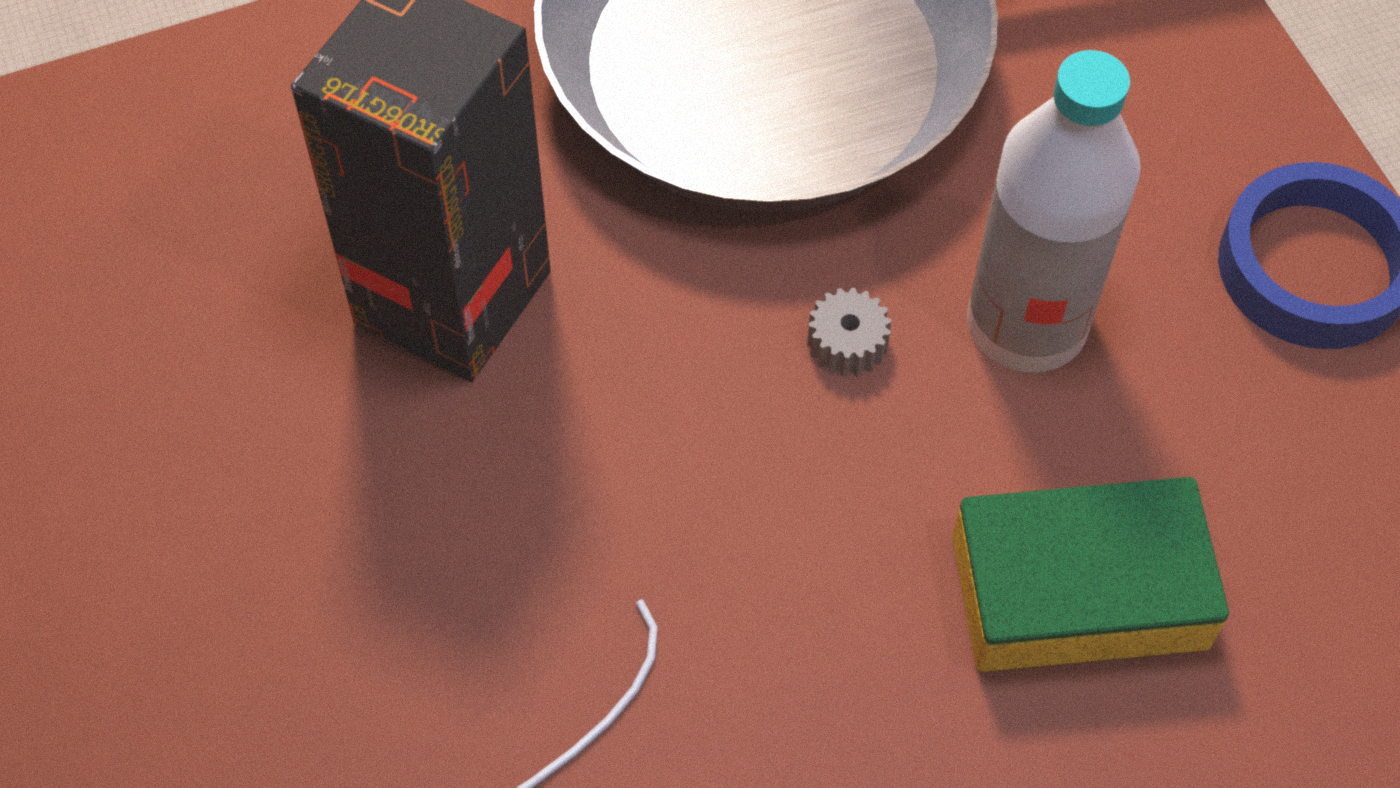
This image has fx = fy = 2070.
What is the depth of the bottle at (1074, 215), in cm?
93.4
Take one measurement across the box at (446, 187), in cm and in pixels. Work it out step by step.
Actual span ~ 10.2 cm
Opposite edges: (321, 201), (540, 178)
Span in pixels = sqrt((540 - 321)**2 + (201 - 178)**2) = 220 px
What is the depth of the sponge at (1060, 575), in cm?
92.2
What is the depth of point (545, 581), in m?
0.963
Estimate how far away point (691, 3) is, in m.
1.129
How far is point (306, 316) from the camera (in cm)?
103.3
